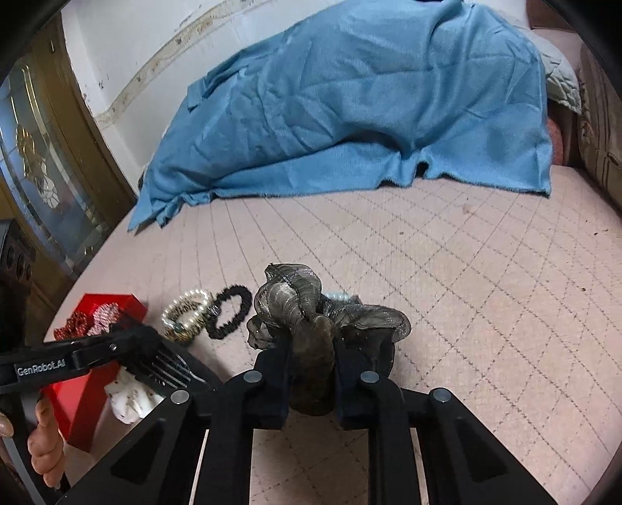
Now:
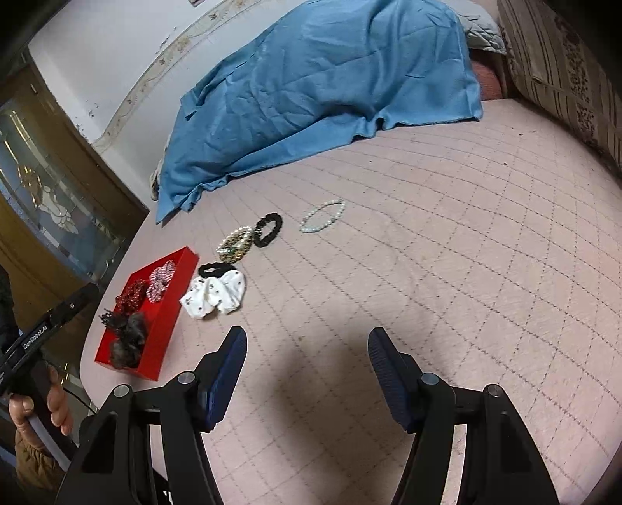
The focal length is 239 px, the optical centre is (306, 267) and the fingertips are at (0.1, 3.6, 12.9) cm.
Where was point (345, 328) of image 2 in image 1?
out of view
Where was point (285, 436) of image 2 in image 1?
out of view
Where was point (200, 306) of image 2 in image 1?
[122, 414]
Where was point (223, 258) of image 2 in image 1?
[167, 333]
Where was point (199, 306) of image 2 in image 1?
[121, 414]
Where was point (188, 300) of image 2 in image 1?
[111, 398]
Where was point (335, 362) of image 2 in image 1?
out of view
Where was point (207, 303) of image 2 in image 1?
[132, 411]
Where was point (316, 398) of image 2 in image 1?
out of view
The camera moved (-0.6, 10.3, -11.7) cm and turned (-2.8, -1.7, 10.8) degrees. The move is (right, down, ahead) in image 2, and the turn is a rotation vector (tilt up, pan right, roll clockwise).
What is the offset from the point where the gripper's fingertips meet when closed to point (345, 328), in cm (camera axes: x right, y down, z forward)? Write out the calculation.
Match in image 1: out of view, so can't triangulate
Depth by eye: about 20.3 cm
Right of the camera = (x - centre x) * depth / focal length = (345 - 306) * 20.3 / 239 = 3.3 cm
Down from the camera = (y - centre y) * depth / focal length = (328 - 267) * 20.3 / 239 = 5.2 cm
From the fingertips = (right, down, depth) - fingertips = (3.3, 5.2, 20.3) - (0.1, 3.6, 12.9) = (3.2, 1.6, 7.4) cm
Between the fingers? no
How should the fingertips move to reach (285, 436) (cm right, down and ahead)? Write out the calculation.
Match in image 1: out of view, so can't triangulate
Depth by eye: about 15.9 cm
Right of the camera: about -1.7 cm
Down from the camera: about 13.7 cm
From the fingertips = (right, down, depth) - fingertips = (-1.7, 13.7, 15.9) - (0.1, 3.6, 12.9) = (-1.8, 10.1, 3.0) cm
Between the fingers? no
